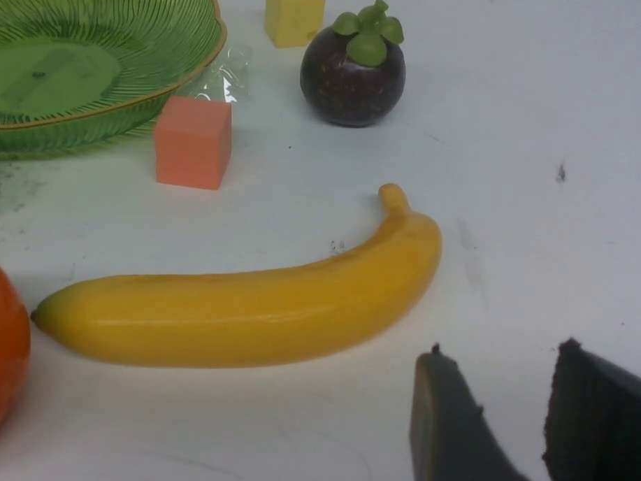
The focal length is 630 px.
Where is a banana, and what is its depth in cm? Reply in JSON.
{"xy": [280, 316], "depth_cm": 25.5}
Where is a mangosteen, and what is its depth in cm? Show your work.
Position in the image: (351, 66)
Edge pixels: (312, 107), (402, 32)
Apparent size = √((402 - 312)² + (107 - 32)²) = 117 px
Actual size ≈ 6.8 cm
Distance from the camera = focal length × actual size / apparent size = 630 × 6.8 / 117 = 36.6 cm
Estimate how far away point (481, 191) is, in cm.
36.5
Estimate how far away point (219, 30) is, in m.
0.407
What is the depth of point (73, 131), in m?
0.351
